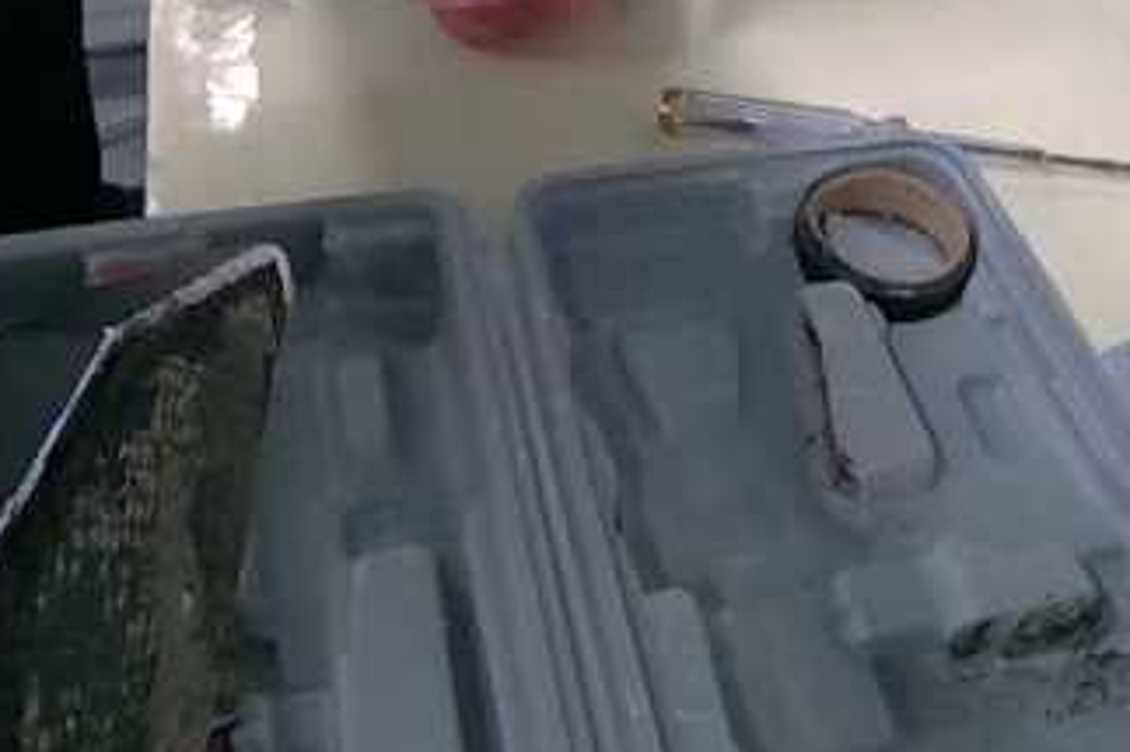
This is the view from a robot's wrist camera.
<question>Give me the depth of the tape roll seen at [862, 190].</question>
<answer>341mm.</answer>
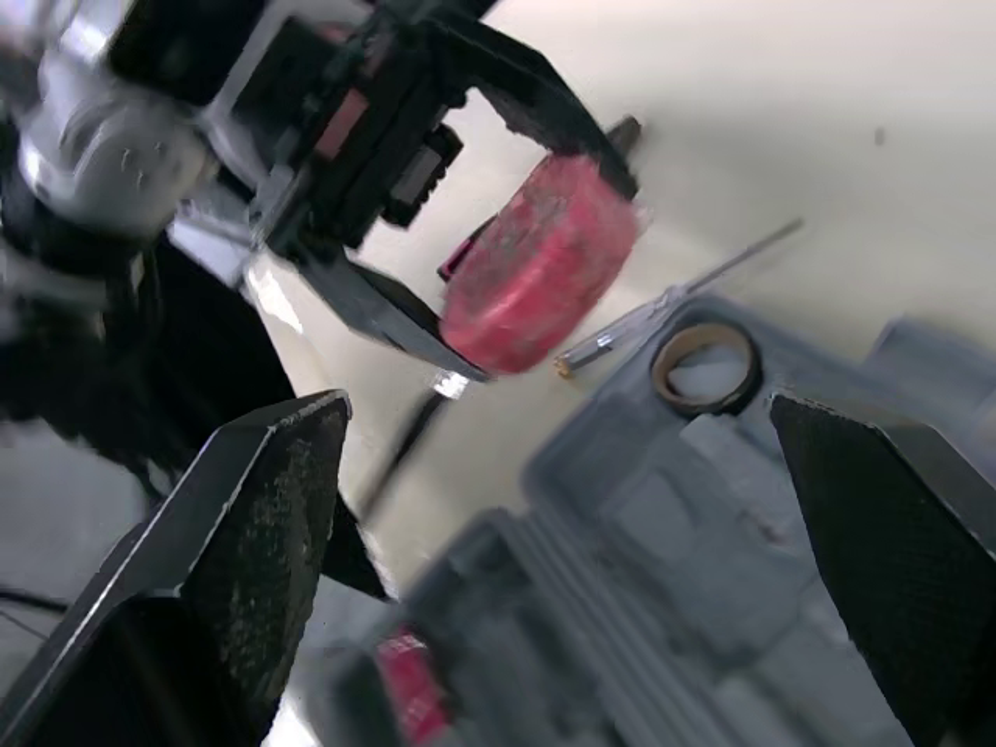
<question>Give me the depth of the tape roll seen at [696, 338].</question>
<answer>254mm.</answer>
